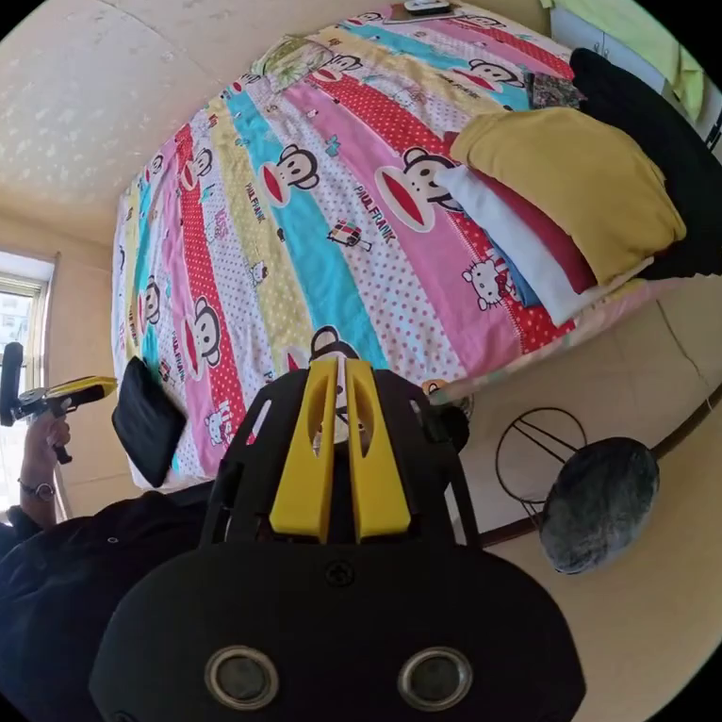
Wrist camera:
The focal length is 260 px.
How far back from the lens is point (x=372, y=232)? Answer: 654 millimeters
How much distance lies between point (x=530, y=293) and point (x=441, y=184), point to point? Answer: 347 millimeters
Depth of point (x=486, y=220) from the viewer? Answer: 517 millimeters
From this vantage point, how far off is point (x=170, y=173)? Answer: 1020 millimeters
Depth comparison between point (x=441, y=184) and point (x=204, y=316): which is farther? Answer: Point (x=204, y=316)
Depth estimate for point (x=530, y=293), please. Answer: 507 millimeters
Judging from the image, how far is point (x=234, y=157) from point (x=204, y=316)? Answer: 709 millimeters
